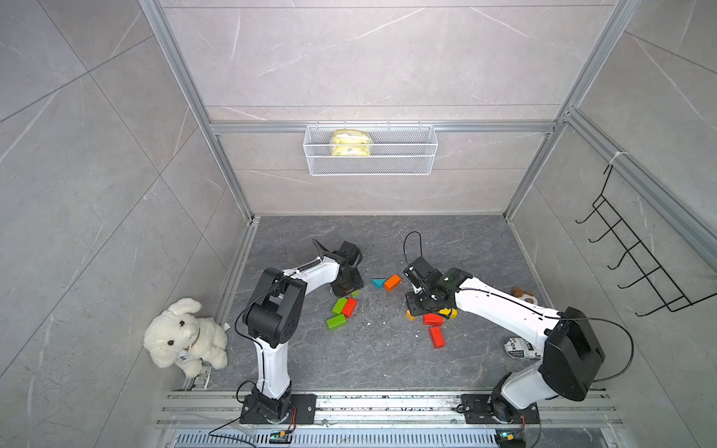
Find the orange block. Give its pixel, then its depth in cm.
(393, 282), 98.1 cm
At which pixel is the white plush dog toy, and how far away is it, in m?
(176, 336), 0.710 m
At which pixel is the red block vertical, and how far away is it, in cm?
(437, 339), 86.8 cm
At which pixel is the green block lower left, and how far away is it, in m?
(333, 323), 0.888 m
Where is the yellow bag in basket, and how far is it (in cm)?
(346, 143), 89.2 cm
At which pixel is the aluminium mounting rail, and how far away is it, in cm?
(179, 409), 76.4 cm
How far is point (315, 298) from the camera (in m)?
0.975
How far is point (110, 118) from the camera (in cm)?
60.1
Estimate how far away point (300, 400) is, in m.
0.763
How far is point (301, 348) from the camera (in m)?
0.860
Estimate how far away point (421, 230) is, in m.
1.175
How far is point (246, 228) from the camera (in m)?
1.253
